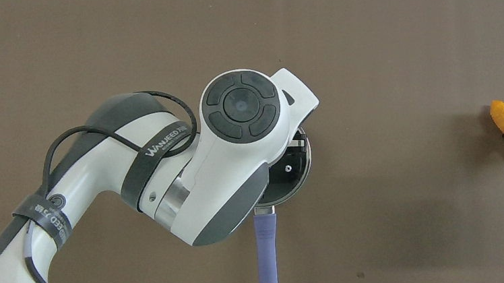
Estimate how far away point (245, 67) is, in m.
0.898
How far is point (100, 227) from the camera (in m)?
0.854
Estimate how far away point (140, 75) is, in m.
0.896
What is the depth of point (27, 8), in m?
0.920
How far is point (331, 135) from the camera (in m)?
0.886
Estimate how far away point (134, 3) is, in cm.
92.2
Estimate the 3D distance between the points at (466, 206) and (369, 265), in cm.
21.3
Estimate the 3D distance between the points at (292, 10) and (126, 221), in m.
0.520
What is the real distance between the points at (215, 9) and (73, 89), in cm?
31.7
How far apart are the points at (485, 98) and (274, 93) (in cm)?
62.3
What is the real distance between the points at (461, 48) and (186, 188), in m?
0.693
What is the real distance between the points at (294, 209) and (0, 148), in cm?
56.4
